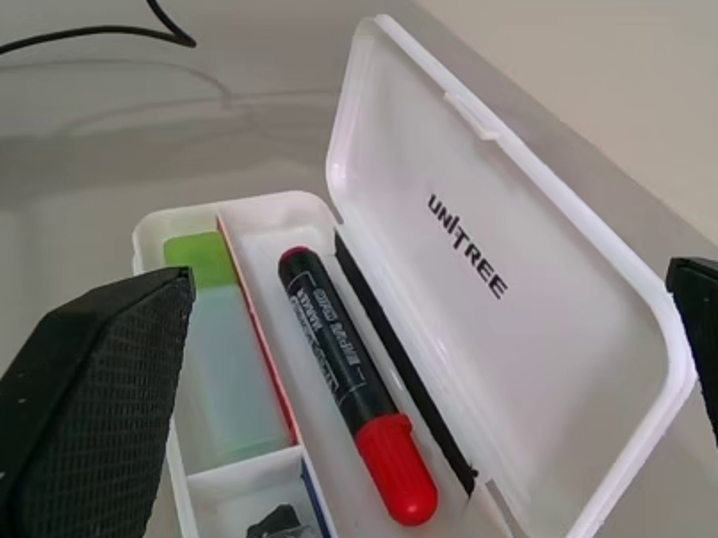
Determine whether the red marker is narrower than 0.04 meters. Yes or no? yes
Camera-to-red marker range? about 0.233 meters
Could you estimate how far the green highlighter is from the camera? about 0.236 meters
